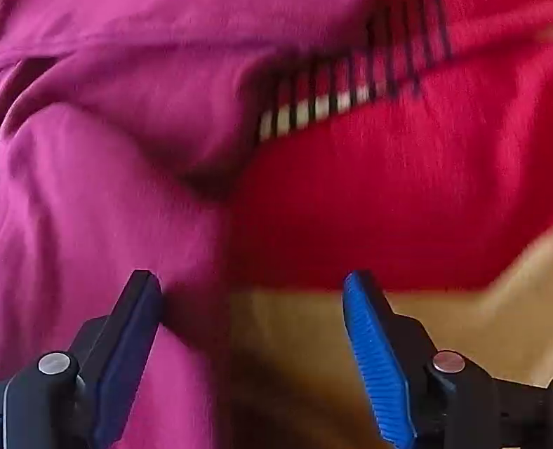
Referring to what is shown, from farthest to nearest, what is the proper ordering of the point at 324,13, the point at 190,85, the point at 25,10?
the point at 25,10 > the point at 190,85 > the point at 324,13

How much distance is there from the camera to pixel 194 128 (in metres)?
0.20

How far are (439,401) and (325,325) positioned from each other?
0.09 m

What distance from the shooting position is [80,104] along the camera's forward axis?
242 mm

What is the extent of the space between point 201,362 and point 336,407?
2.21 inches

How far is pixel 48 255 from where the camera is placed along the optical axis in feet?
0.70

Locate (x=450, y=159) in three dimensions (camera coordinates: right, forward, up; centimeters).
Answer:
(6.8, 15.6, 2.4)

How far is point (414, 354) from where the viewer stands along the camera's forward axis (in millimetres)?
84

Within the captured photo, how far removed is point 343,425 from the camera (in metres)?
0.14

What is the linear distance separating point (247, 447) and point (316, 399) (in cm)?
3.4

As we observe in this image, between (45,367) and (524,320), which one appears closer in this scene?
(45,367)

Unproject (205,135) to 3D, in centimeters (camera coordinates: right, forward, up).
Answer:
(-3.3, 19.6, 4.1)

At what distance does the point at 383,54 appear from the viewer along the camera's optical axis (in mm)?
180

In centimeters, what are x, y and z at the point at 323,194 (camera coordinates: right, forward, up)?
(1.9, 17.6, 1.2)

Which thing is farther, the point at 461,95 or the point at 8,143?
the point at 8,143

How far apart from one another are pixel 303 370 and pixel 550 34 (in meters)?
0.18

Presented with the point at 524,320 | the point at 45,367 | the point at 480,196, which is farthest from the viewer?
the point at 480,196

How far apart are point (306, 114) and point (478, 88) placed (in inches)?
3.03

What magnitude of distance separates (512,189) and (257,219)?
0.10 metres

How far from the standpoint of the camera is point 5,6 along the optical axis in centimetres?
31.2

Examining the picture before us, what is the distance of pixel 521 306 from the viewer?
0.418 feet

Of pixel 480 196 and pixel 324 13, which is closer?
pixel 480 196

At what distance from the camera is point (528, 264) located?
127 millimetres
